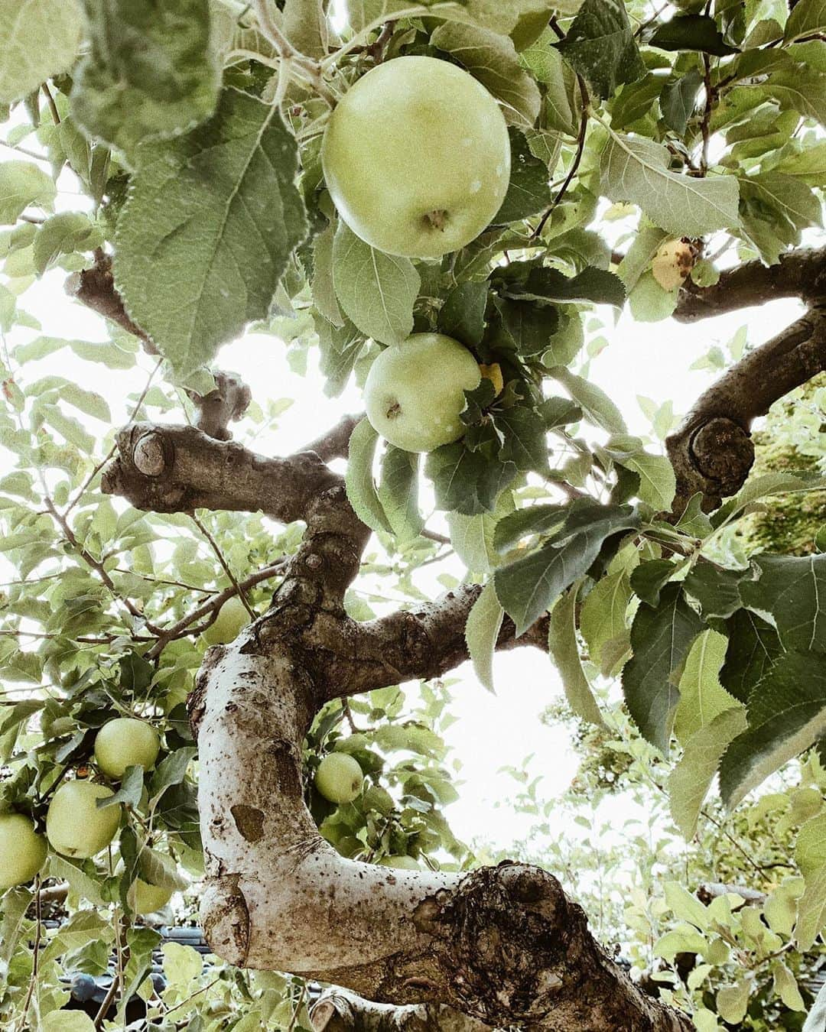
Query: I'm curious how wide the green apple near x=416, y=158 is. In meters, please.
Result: 0.071 m or so.
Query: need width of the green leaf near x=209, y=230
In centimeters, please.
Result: Approximately 5.6 cm.
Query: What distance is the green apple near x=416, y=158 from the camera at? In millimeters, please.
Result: I'd say 353 mm.
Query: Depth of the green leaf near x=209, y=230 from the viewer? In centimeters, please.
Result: The depth is 33.5 cm.
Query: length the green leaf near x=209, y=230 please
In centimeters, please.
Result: Estimated 8.9 cm.
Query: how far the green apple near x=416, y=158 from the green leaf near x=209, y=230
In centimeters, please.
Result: About 7.6 cm apart.
